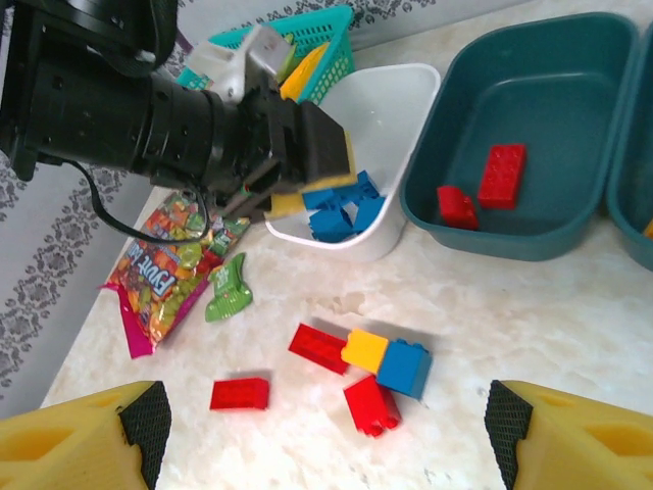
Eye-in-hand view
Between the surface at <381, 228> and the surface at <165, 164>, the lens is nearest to the surface at <165, 164>.
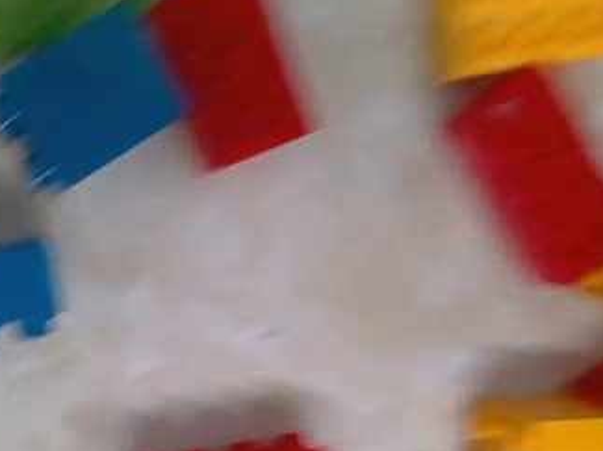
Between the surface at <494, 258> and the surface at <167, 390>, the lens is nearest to the surface at <167, 390>.
